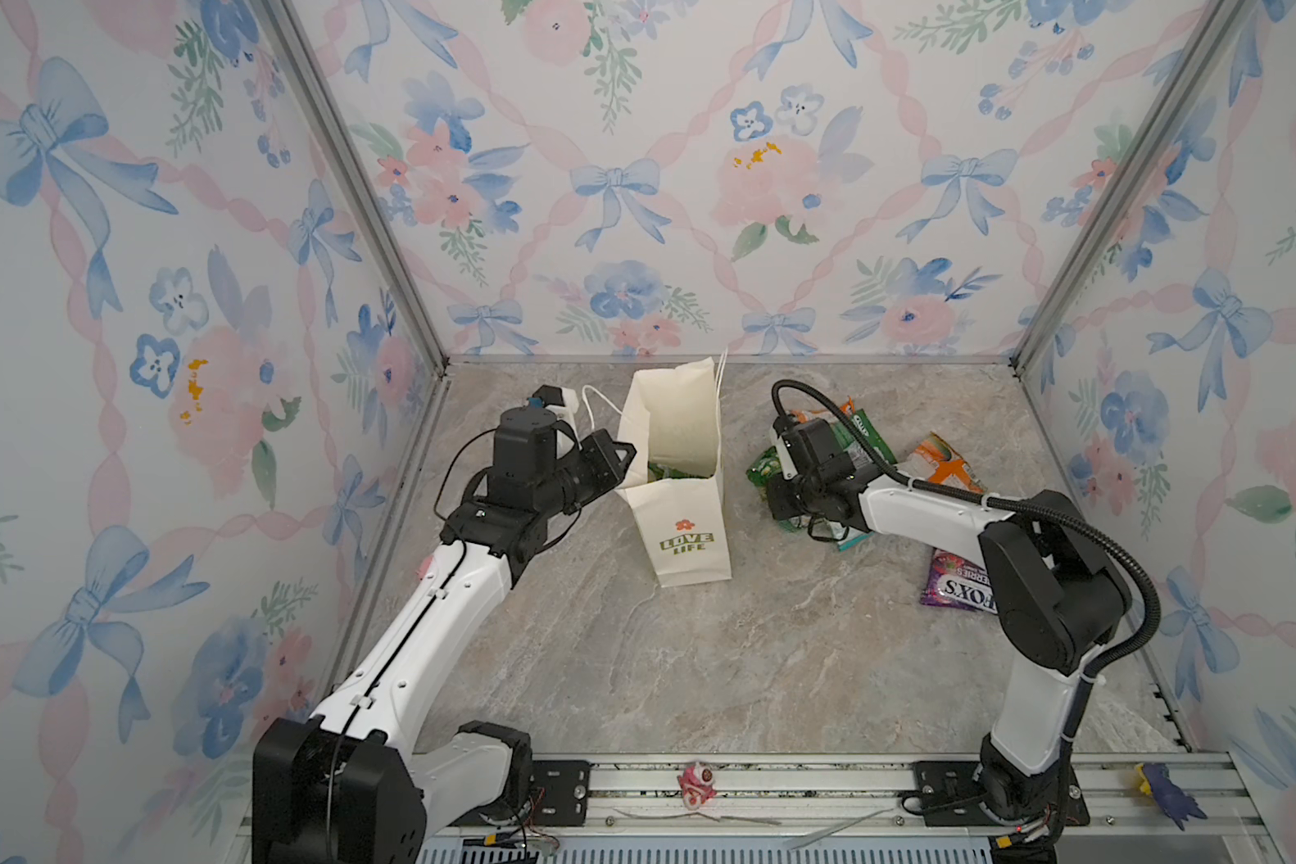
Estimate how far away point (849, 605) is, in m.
0.916
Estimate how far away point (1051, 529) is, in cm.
55.8
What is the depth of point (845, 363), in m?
1.246
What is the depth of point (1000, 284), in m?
1.131
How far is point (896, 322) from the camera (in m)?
1.203
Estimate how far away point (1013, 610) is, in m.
0.526
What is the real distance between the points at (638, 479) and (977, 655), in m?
0.546
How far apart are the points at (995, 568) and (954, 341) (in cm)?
82.5
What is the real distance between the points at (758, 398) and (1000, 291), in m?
0.494
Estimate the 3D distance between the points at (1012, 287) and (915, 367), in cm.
22.4
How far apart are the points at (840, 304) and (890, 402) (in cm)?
21.1
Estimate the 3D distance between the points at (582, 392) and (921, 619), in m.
0.594
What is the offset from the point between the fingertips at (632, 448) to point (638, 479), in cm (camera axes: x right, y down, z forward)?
1.0, 3.9, -1.7
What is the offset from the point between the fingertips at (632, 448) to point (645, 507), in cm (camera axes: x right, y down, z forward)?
2.2, 6.9, -6.0
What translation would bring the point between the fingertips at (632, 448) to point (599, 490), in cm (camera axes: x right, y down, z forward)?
-2.9, 4.5, -8.8
